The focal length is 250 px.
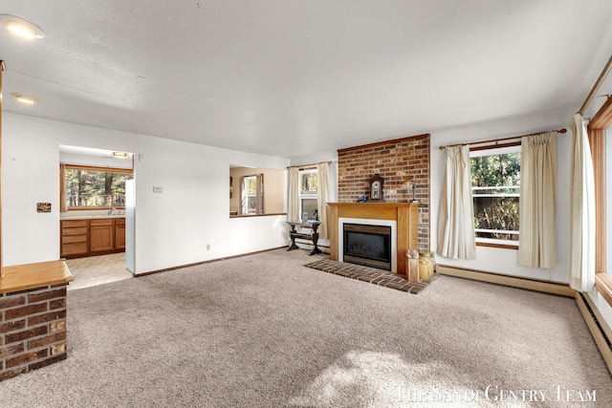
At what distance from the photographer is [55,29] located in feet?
5.34

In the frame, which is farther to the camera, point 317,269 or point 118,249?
point 118,249

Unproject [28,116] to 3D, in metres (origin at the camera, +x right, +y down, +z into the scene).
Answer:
(-3.66, -1.16, 3.32)

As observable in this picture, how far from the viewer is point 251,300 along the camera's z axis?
123 inches

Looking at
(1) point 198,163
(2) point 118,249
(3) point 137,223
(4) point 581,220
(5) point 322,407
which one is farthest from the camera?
(2) point 118,249

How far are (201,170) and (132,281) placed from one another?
7.40 ft

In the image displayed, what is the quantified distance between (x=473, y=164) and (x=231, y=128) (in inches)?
153

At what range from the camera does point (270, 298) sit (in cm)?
319

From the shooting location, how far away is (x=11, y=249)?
10.6 feet

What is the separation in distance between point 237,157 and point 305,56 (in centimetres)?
398

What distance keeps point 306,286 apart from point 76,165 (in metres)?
5.85

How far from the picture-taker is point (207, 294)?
3324 mm

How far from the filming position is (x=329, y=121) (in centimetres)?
364

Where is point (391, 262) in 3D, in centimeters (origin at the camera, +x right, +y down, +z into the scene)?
(149, 102, 439)

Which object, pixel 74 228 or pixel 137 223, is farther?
pixel 74 228

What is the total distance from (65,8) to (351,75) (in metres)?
1.99

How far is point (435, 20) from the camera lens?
5.20 feet

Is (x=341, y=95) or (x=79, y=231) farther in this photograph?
(x=79, y=231)

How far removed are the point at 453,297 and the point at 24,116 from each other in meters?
6.05

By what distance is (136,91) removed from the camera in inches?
102

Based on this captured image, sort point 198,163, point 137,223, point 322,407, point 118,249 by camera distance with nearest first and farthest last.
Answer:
point 322,407
point 137,223
point 198,163
point 118,249

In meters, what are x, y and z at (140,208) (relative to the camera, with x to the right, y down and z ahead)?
(-2.75, 0.08, 4.17)

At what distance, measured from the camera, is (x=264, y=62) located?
81.1 inches
